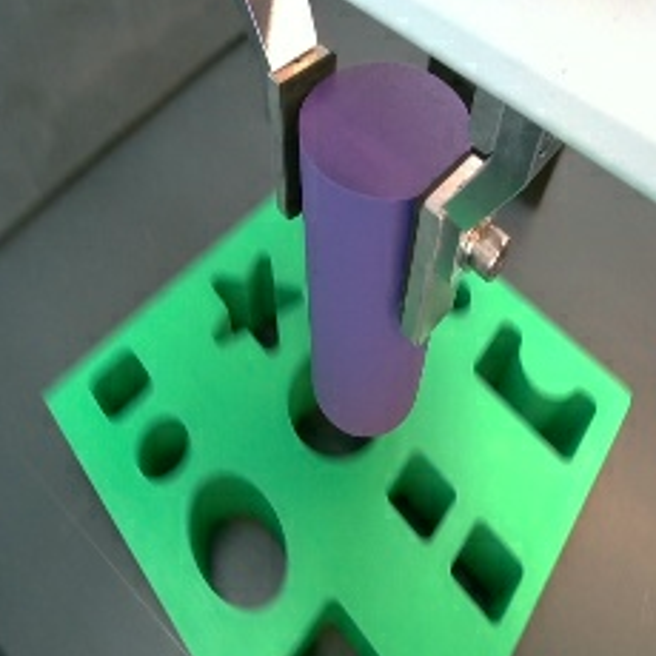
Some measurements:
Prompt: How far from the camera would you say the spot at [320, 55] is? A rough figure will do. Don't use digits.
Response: fourteen centimetres

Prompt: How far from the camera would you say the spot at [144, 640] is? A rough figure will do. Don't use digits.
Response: twenty-three centimetres

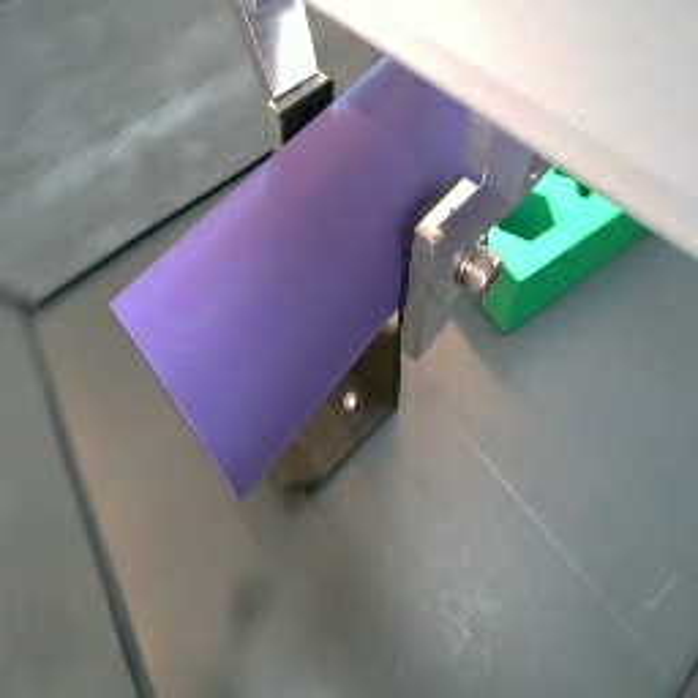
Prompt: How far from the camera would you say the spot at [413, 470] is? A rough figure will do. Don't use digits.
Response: thirty-one centimetres

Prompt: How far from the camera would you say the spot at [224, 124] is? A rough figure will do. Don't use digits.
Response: forty-eight centimetres

